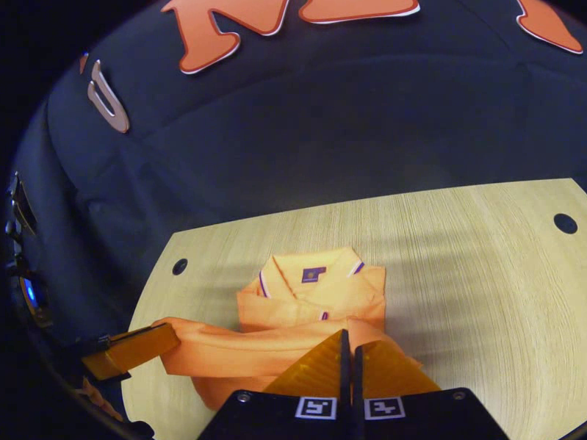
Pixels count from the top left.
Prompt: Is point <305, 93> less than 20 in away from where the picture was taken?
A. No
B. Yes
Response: B

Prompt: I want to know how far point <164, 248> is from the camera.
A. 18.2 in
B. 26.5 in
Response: B

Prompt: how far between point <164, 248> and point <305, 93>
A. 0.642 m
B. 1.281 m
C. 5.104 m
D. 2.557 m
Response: A

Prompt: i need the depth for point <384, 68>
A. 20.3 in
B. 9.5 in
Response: B

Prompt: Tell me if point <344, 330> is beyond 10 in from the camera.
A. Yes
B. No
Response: B

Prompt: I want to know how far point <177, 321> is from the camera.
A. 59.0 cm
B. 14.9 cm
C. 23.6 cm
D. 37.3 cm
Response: C

